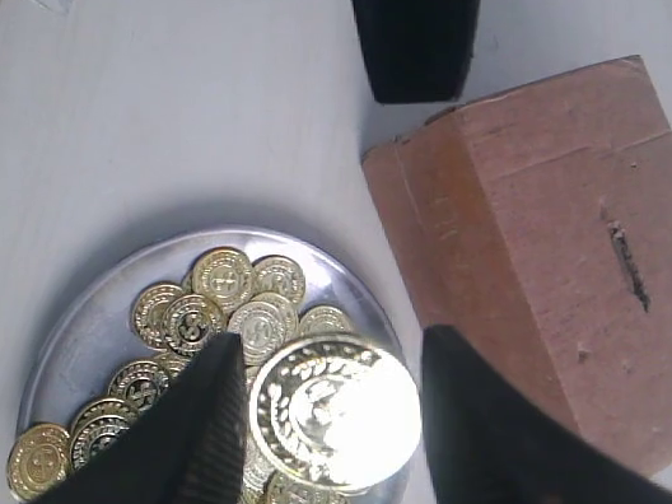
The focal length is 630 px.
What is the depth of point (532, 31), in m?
0.467
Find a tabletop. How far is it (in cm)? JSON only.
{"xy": [172, 88], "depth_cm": 35.8}
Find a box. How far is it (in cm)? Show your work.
Location: (489, 228)
Opposite edges: (491, 97), (651, 474)
Size in pixels = √((651 − 491)² + (474 − 97)²) = 410 px
Actual size ≈ 19.1 cm
Depth = focal length × actual size ÷ size in pixels = 630 × 19.1 ÷ 410 = 29.3 cm
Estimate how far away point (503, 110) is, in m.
0.307
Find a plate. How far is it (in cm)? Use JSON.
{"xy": [75, 322], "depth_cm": 30.8}
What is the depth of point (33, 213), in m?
0.319
